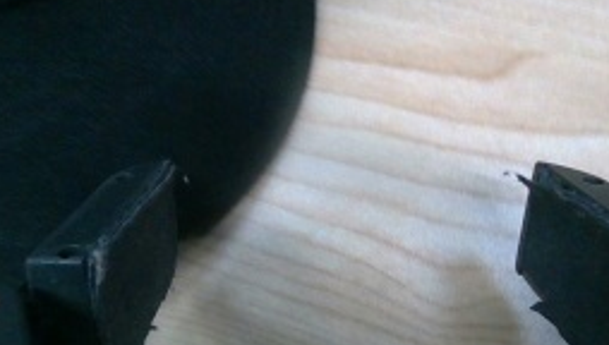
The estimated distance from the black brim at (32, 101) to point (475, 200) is 13 centimeters.
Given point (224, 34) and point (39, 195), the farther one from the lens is point (224, 34).
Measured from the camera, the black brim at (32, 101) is 15 centimeters away.
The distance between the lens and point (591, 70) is 16 centimeters.
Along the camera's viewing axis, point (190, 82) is 16 centimeters out.
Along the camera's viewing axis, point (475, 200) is 15 centimeters out.
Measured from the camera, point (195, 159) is 15 centimeters away.
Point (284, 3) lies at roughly 17 centimeters from the camera.
